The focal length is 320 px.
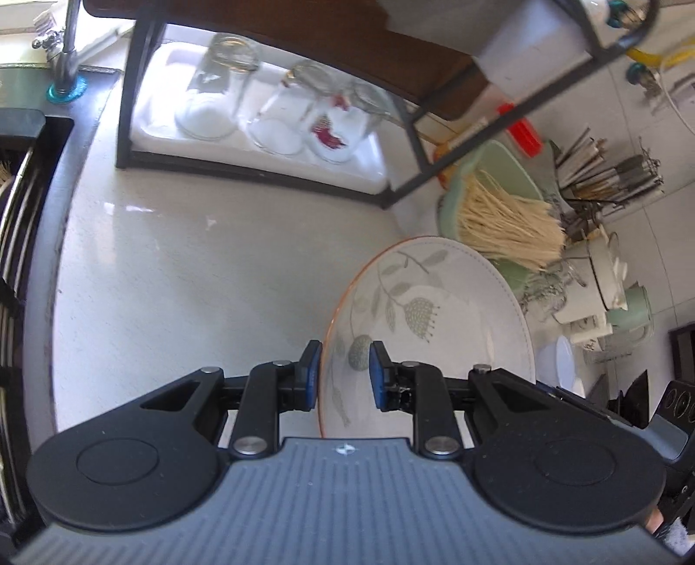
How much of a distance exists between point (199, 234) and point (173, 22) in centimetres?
17.9

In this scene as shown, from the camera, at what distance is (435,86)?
0.974 feet

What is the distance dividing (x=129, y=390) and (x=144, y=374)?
16 mm

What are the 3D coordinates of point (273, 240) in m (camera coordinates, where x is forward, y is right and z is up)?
(0.269, -0.062, 0.027)

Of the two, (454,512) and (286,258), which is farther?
(286,258)

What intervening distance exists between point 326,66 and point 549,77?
20.0 cm

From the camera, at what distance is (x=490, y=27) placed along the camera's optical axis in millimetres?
171

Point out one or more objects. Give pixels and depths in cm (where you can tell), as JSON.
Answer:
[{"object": "utensil holder", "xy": [608, 174]}, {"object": "sink rack", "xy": [13, 244]}, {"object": "black-framed shelf", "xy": [261, 174], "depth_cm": 27.7}]

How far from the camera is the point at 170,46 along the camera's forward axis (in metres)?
0.240

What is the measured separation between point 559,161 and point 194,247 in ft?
1.904

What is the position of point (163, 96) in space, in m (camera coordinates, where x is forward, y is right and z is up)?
(0.235, -0.170, 0.164)

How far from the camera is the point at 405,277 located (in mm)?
194

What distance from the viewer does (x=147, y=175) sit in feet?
0.710

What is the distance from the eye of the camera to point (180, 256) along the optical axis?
21.8cm

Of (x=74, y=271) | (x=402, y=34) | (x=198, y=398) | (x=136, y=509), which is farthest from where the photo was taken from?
(x=402, y=34)

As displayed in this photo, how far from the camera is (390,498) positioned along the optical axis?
0.149 ft

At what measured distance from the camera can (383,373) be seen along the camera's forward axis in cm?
11.0

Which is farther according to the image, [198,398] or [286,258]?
[286,258]
